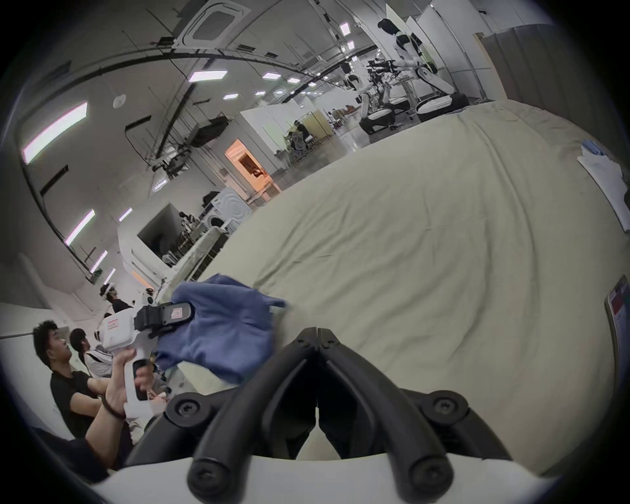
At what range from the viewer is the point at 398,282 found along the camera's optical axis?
0.242 m

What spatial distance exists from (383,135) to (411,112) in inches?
50.52

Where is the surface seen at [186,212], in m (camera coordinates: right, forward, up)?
(-5.063, 6.142, 1.559)

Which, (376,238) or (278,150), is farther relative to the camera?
(278,150)

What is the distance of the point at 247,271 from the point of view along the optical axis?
59.3cm

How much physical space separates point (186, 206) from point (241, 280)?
7.667 m

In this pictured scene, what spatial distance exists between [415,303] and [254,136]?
8.187 meters

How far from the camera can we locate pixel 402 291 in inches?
9.02

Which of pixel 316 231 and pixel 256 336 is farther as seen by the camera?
pixel 316 231

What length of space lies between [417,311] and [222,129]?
28.734ft

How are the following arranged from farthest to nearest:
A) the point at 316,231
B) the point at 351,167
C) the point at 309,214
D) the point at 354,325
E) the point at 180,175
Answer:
1. the point at 180,175
2. the point at 351,167
3. the point at 309,214
4. the point at 316,231
5. the point at 354,325

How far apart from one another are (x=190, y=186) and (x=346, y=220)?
27.646 feet

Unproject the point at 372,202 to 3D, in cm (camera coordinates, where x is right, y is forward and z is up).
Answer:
(14.0, 43.1, 12.1)

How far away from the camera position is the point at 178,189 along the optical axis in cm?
603.2

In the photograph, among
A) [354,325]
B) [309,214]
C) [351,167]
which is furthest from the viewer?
[351,167]

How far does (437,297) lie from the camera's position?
0.190 m

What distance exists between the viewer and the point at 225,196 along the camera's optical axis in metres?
2.781

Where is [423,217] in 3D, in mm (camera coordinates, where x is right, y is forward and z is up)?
(192, 293, 62)

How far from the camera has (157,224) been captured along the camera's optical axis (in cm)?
545.7

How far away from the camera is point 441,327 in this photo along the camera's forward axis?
164 mm

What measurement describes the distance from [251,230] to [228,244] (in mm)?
301

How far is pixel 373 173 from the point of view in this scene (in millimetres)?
558

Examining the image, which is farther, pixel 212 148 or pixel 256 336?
pixel 212 148
